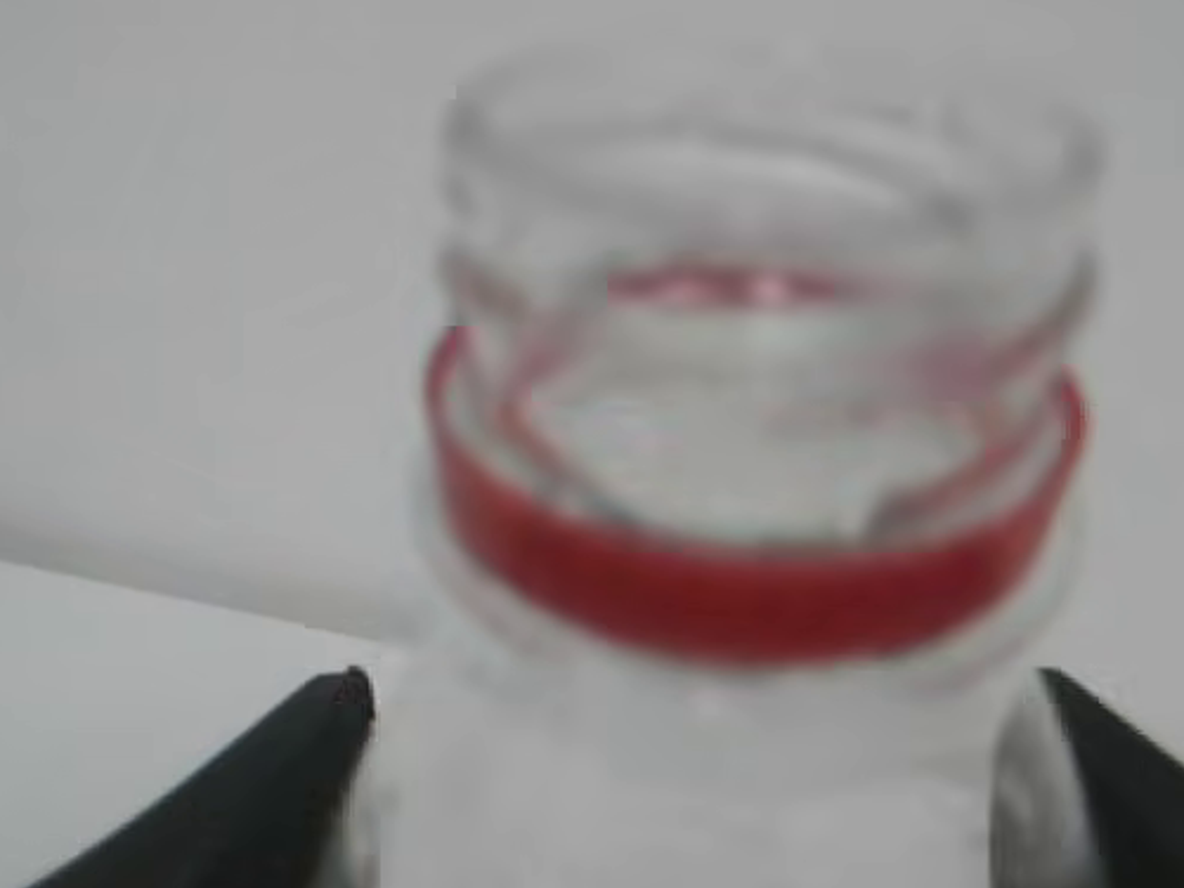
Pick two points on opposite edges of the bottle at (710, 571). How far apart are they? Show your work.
Physical span ≈ 19.0 cm
Opposite edges: (430, 556), (1060, 591)
Apparent span = sqrt((1060 - 430)^2 + (591 - 556)^2) = 631 px
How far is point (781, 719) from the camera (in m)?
0.34
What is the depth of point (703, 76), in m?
0.27
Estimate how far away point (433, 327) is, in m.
0.32
